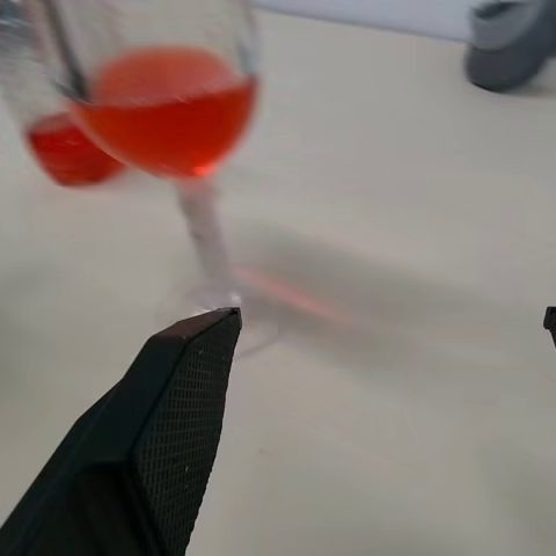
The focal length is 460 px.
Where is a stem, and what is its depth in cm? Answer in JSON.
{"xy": [196, 191], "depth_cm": 19.6}
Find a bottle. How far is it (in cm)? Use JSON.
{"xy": [59, 145], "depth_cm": 31.9}
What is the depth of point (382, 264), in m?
0.26
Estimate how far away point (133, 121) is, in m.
0.15
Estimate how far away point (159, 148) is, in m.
0.15
